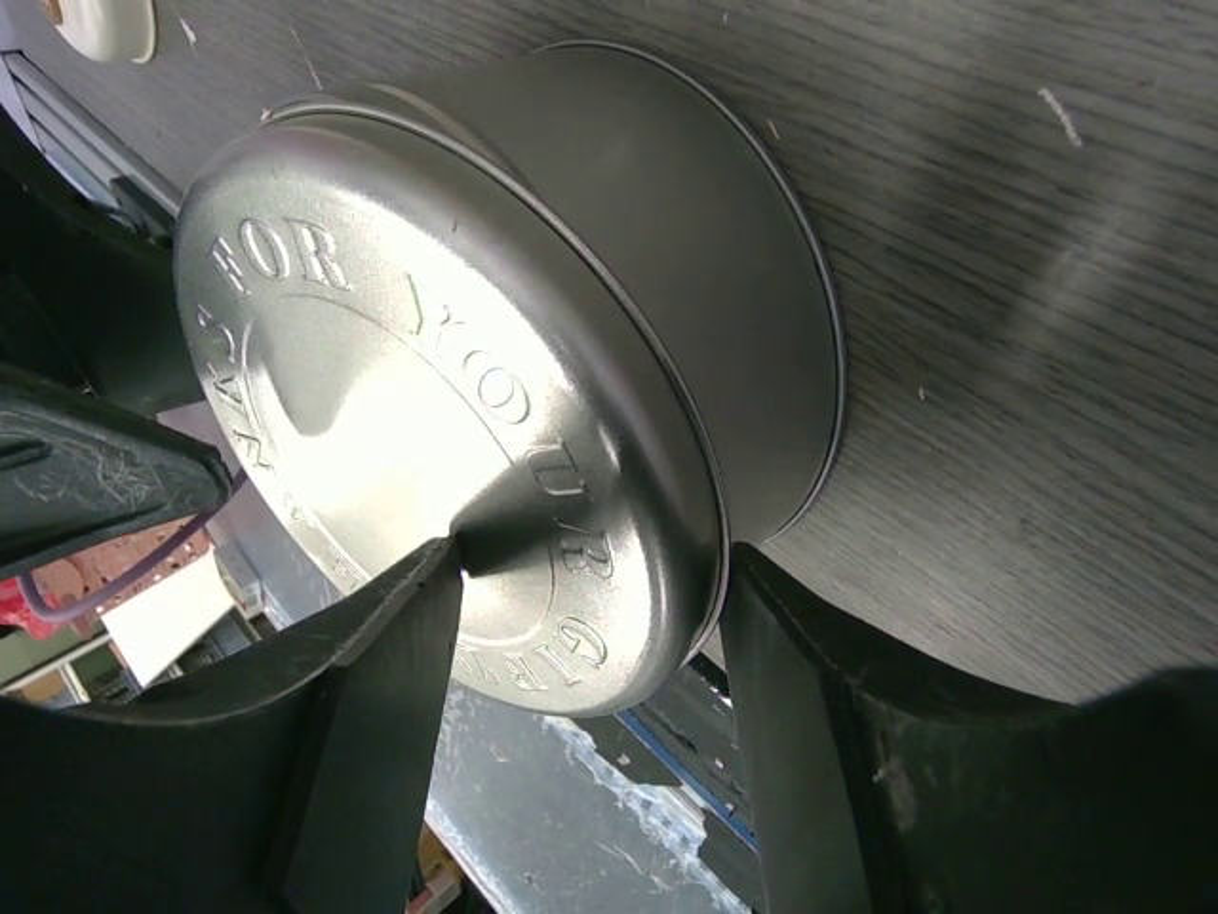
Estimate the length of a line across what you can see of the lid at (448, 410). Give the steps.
Real span ≈ 12.0 cm
Opposite edges: (222, 151), (673, 667)
Span in the image = √((673 − 222)² + (667 − 151)²) = 685 px
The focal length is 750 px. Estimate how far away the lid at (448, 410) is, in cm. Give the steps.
Distance from the camera = focal length × real span / span in the image = 750 × 12.0 / 685 = 13.1 cm
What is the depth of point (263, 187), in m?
0.124
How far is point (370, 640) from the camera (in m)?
0.092
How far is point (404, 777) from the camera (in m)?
0.107
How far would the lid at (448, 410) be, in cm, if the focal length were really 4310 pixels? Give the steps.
Distance from the camera = focal length × real span / span in the image = 4310 × 12.0 / 685 = 75.5 cm
